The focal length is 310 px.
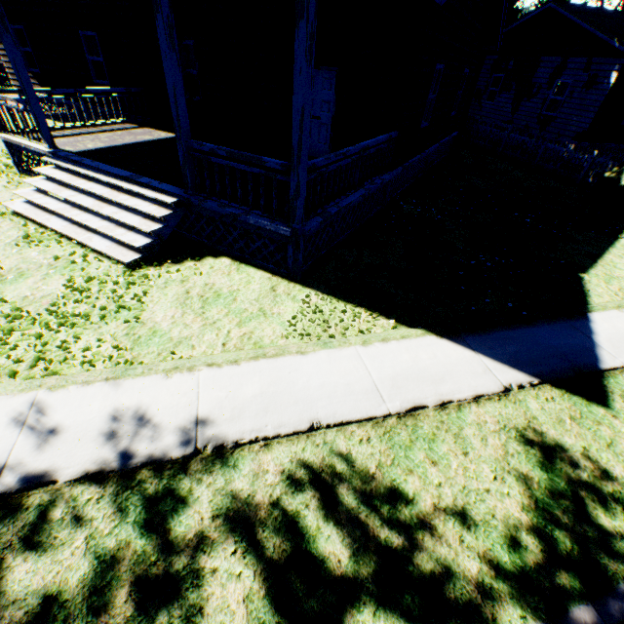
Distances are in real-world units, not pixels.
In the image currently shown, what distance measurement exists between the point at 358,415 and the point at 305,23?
476 centimetres

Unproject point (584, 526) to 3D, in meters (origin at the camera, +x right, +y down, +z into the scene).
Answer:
(2.61, 2.06, 2.98)

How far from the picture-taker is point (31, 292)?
5.21m

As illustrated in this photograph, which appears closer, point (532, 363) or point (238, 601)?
point (238, 601)

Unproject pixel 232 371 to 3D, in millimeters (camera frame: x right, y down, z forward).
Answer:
(-1049, 791, 4117)

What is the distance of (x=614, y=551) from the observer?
112 inches

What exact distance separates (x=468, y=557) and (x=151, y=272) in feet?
20.3

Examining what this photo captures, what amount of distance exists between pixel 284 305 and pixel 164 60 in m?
4.36

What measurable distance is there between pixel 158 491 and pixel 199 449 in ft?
1.63

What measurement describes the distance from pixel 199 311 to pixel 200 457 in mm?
2562

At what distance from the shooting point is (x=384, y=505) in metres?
3.00

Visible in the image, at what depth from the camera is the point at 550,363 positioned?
4.70 metres

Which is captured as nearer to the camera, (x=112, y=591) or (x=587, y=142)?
(x=112, y=591)

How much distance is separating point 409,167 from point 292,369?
941 centimetres

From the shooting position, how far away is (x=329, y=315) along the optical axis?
5.23m

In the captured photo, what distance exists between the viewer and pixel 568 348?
499cm

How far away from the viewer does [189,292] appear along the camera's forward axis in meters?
5.55

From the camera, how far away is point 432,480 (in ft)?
10.6

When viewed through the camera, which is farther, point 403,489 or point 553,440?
point 553,440

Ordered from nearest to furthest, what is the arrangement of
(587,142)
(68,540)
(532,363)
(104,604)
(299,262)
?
1. (104,604)
2. (68,540)
3. (532,363)
4. (299,262)
5. (587,142)

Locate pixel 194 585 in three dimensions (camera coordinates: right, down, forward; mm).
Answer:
(-922, 2147, 2449)

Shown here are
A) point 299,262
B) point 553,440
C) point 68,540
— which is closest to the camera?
point 68,540

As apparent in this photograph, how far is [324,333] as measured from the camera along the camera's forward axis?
16.3 ft
